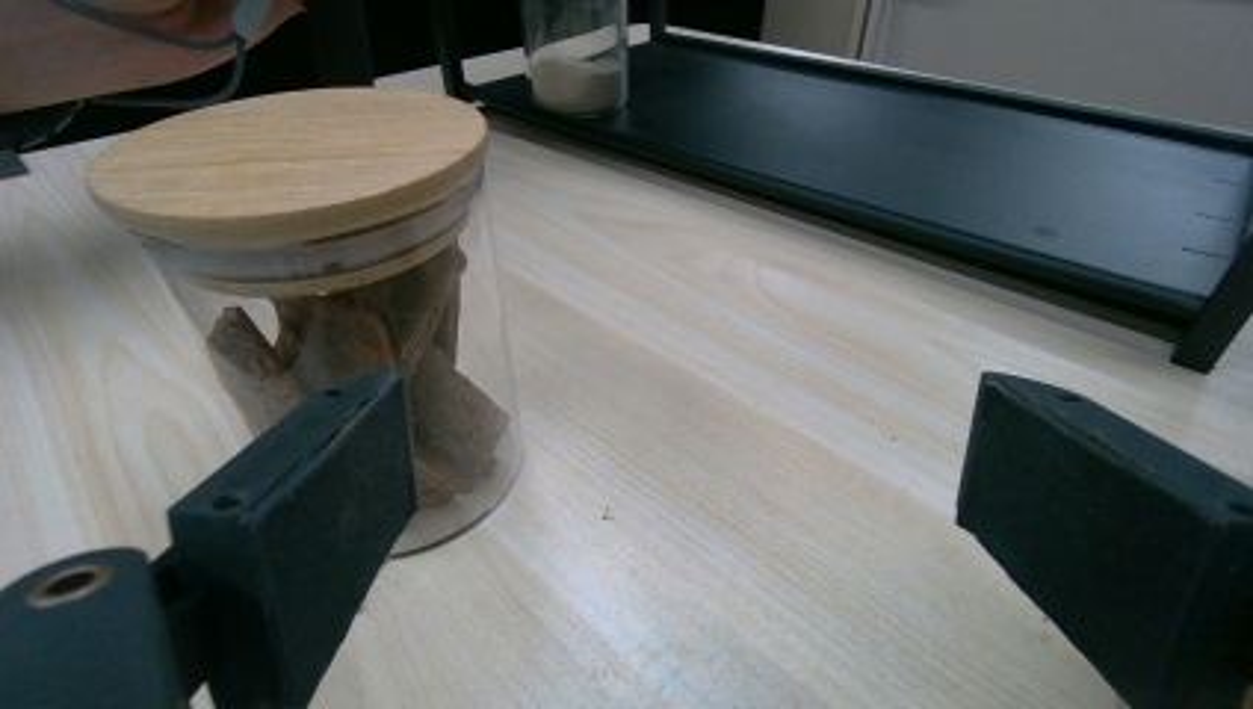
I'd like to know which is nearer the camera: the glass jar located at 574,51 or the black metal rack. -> the black metal rack
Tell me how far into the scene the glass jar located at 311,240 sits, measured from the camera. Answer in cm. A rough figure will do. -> about 10 centimeters
